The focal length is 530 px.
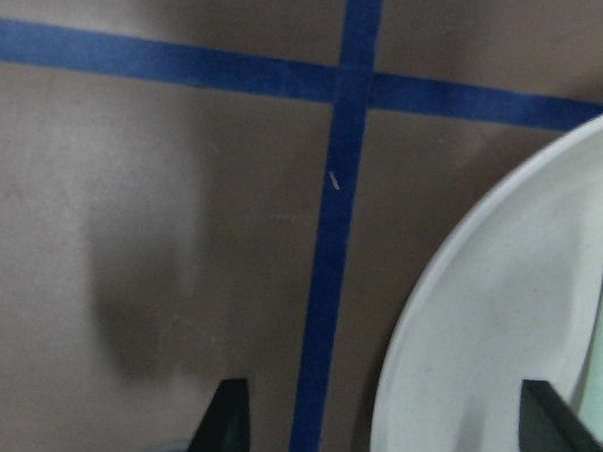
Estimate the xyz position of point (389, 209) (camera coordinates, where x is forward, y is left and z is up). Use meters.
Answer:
(0.167, -0.028, 0.005)

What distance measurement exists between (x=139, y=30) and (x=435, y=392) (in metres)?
0.144

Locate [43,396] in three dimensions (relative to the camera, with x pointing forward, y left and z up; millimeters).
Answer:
(160, 76, -50)

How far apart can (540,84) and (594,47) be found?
0.022 metres

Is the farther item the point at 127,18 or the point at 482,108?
the point at 482,108

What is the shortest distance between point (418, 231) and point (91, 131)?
0.330 ft

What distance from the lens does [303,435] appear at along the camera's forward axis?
0.180 metres

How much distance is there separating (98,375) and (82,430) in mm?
19

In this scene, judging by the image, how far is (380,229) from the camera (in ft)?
0.550

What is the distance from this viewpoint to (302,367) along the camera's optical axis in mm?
174

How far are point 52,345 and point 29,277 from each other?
0.83 inches

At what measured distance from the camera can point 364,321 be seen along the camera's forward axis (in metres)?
0.174

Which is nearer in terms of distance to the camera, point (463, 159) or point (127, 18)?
point (127, 18)

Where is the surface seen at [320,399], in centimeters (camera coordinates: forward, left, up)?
(17.8, -0.6, -5.8)

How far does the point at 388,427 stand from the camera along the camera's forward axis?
0.171m

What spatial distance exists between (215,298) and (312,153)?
0.172 ft

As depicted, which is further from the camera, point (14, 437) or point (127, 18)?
point (14, 437)

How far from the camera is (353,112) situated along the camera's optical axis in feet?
0.517

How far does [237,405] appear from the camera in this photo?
0.137 m

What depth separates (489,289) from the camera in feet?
0.581

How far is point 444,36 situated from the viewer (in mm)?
157
